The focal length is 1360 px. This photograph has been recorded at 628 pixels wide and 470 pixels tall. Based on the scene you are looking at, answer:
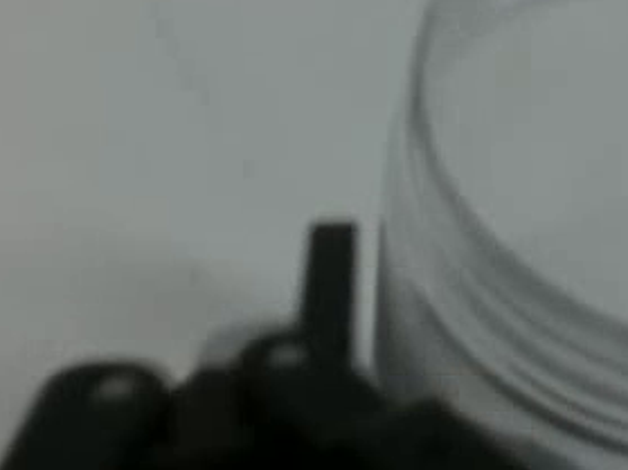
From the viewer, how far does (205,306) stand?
0.32 m

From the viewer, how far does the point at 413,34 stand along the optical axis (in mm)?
359

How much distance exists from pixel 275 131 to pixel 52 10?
0.07 metres

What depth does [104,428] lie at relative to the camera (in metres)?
0.13

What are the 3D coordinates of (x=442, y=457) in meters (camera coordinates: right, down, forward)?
(0.011, 0.019, 0.116)

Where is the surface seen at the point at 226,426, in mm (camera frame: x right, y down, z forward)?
(-9, 19, 142)

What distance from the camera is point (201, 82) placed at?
349 millimetres

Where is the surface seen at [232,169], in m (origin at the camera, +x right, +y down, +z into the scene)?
(-0.020, -0.016, 0.337)

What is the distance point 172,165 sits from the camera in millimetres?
337

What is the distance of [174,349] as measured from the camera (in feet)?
1.03

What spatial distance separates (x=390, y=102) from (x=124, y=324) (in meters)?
0.09

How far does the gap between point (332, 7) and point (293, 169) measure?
0.05 metres

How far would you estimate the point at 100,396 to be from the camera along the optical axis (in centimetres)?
13.8

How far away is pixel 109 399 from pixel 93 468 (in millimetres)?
13

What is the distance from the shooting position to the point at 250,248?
1.072 feet

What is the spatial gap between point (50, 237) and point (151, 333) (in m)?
0.04

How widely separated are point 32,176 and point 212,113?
0.153ft

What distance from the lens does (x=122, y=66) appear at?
351mm
